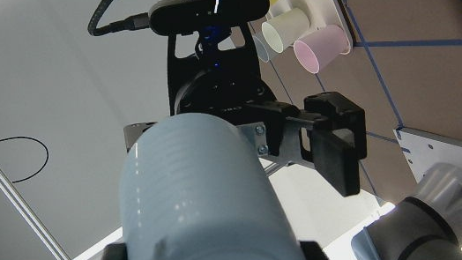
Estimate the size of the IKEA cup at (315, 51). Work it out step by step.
True size ≈ 10.1 cm
Opposite edges: (299, 60), (346, 37)
Apparent size = √((346 − 299)² + (60 − 37)²) = 52 px
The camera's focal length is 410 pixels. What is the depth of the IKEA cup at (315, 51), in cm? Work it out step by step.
Depth = focal length × true size ÷ apparent size = 410 × 10.1 ÷ 52 = 79.6 cm
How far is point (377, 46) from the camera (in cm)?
74.1
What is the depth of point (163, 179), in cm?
14.4
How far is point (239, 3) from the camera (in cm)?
28.5
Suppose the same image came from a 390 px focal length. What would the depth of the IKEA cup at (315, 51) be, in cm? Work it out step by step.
Depth = focal length × true size ÷ apparent size = 390 × 10.1 ÷ 52 = 75.8 cm
